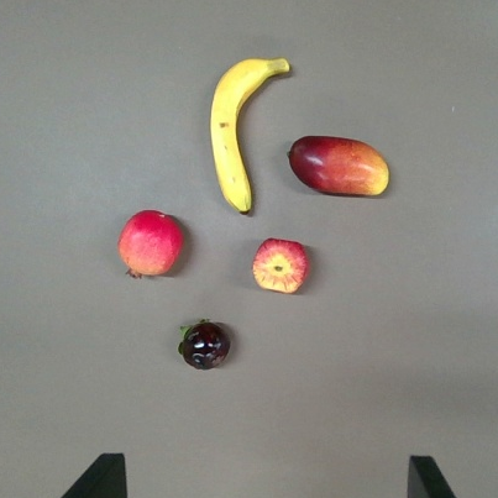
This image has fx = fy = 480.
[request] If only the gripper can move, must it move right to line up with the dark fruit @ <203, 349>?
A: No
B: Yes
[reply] A
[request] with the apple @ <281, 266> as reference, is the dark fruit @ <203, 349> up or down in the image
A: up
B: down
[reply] B
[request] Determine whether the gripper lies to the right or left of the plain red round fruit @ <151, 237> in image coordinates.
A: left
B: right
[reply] B
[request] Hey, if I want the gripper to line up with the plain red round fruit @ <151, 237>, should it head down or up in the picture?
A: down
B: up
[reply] B
